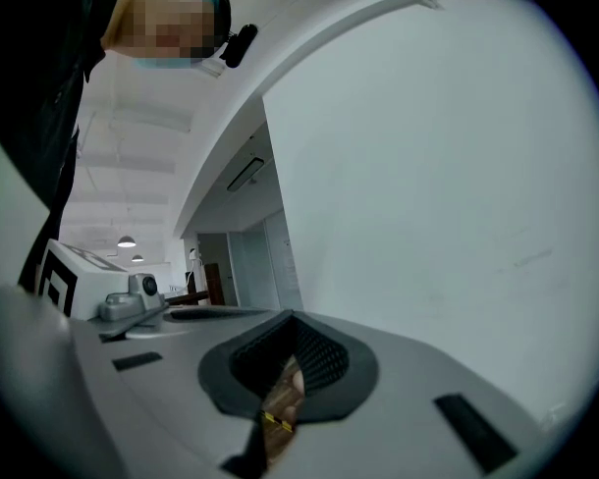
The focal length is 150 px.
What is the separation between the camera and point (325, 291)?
1.467 feet

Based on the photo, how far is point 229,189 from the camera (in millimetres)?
2914

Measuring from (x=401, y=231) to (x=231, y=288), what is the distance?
4321mm

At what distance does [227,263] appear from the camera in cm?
387.0

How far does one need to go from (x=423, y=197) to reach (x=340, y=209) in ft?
0.71

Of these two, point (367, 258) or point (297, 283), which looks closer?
point (367, 258)

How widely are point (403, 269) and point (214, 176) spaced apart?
64.28 inches

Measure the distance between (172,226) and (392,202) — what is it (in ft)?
11.61

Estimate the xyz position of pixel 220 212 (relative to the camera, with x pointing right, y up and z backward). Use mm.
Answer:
(-2211, 762, -3836)

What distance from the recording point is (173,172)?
8.238 ft

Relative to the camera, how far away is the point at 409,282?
303 mm

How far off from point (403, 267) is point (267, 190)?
347.5 cm

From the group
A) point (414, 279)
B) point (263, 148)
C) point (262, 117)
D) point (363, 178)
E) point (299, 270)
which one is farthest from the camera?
point (263, 148)

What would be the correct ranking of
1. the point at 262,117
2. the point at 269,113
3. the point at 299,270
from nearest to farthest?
the point at 299,270 < the point at 269,113 < the point at 262,117

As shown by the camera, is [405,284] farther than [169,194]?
No

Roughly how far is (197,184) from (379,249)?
170.6cm

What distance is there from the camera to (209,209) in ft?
11.79

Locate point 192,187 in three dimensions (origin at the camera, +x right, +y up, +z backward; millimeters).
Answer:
(-1151, 562, -1356)

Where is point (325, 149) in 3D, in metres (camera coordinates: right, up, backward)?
(0.085, 0.290, -0.435)

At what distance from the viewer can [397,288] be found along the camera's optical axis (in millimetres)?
321

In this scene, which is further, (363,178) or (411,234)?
(363,178)

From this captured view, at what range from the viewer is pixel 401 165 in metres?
0.31

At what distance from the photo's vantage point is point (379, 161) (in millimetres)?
339
